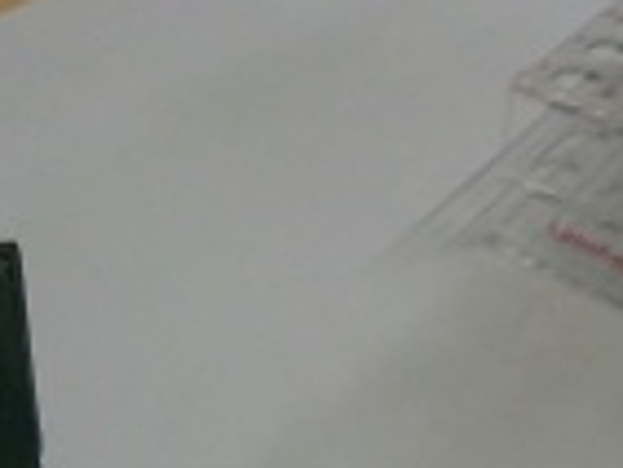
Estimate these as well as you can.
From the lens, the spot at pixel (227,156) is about 398 millimetres away.
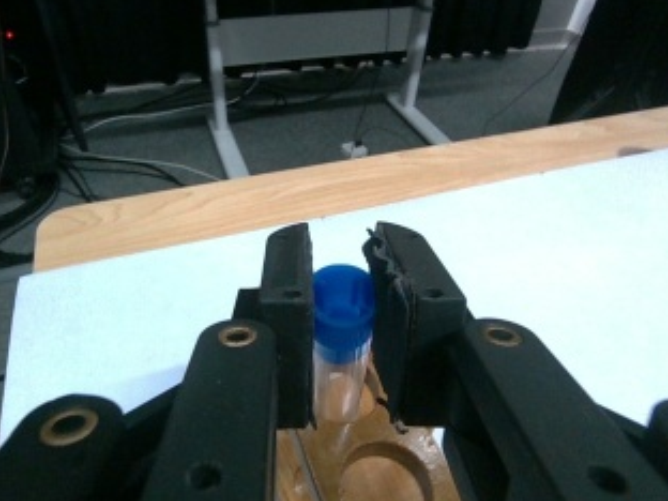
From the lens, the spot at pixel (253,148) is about 1607 millimetres away.
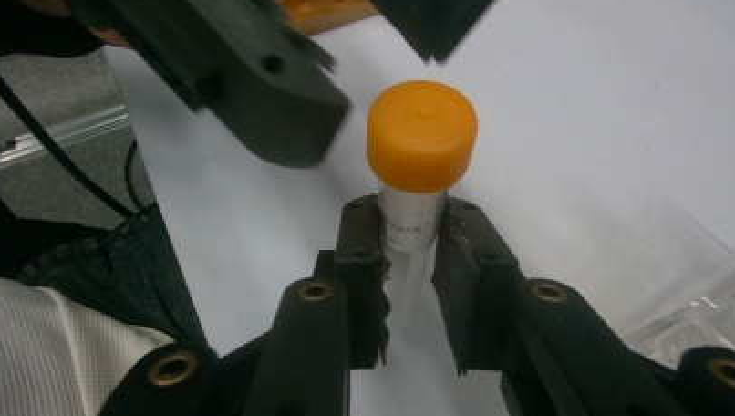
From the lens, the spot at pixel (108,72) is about 1240 millimetres away.
